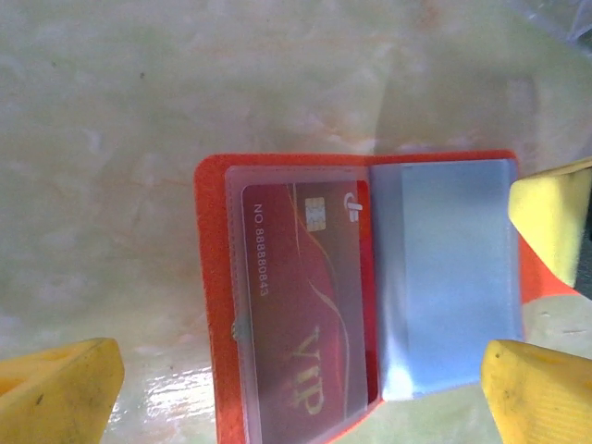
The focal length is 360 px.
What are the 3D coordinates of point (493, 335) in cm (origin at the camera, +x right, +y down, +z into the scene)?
(8.6, 4.9, 15.7)

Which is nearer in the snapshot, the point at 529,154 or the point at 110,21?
the point at 110,21

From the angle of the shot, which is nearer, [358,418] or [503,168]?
[358,418]

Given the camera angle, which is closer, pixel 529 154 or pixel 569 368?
pixel 569 368

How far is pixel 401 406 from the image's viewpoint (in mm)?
160

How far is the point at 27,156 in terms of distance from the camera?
4.87 inches

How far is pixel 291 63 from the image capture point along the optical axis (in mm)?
142

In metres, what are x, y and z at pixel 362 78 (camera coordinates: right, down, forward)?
(0.027, -0.059, 0.148)

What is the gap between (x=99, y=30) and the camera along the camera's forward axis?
0.415ft

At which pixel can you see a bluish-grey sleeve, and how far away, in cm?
(449,278), 15.3 cm

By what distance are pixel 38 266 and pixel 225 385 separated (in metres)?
0.079

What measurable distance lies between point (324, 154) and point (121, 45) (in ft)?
0.272

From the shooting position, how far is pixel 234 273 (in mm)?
104

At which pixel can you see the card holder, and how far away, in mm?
(211,306), 102 mm

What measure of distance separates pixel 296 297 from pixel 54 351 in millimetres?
65

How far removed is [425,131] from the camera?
15.5cm

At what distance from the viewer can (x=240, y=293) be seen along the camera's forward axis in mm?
105

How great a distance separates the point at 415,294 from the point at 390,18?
115mm

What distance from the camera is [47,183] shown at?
0.412 feet

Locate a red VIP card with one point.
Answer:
[298, 310]
